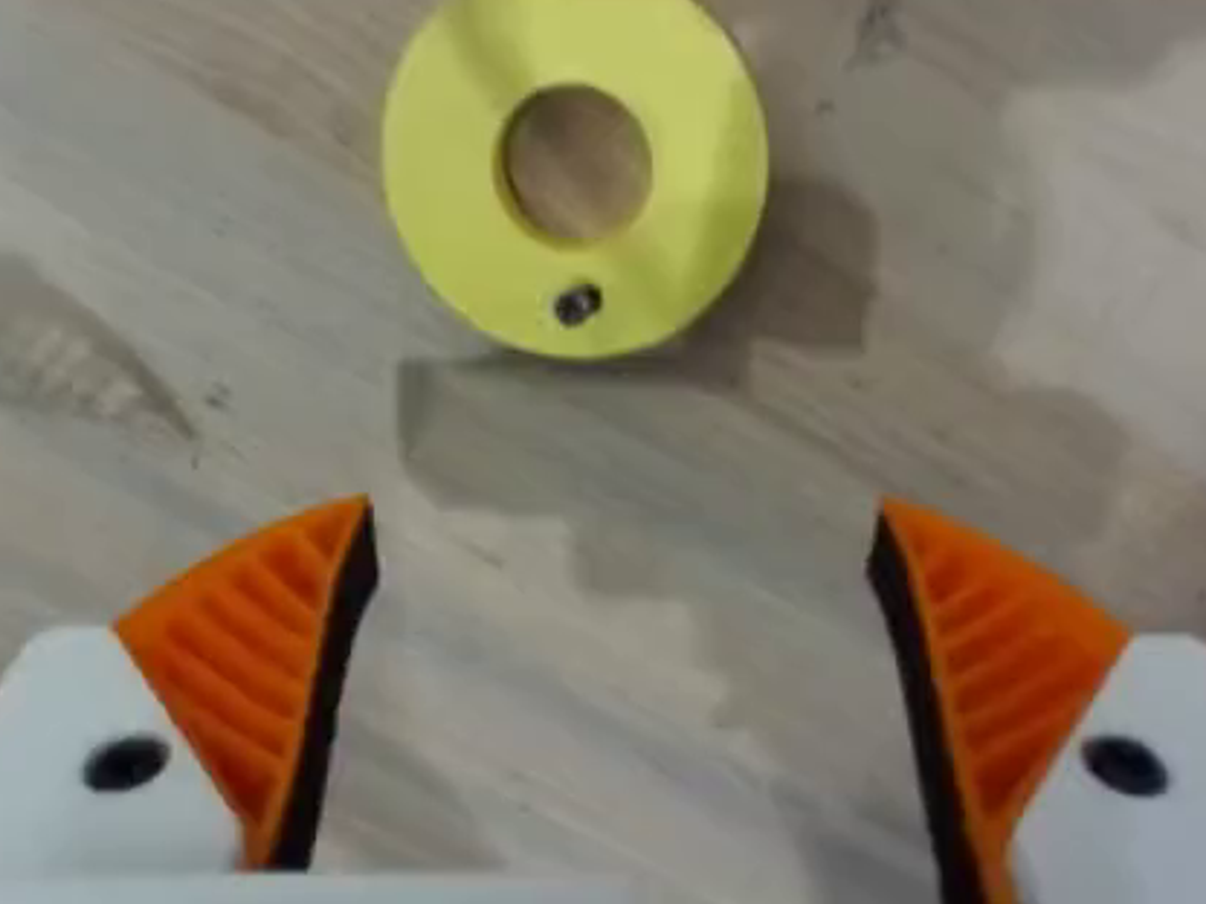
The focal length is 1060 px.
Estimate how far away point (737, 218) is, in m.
0.247
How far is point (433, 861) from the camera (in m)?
0.351
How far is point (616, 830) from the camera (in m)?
0.339
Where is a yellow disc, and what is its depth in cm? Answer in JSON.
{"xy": [560, 21], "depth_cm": 23.4}
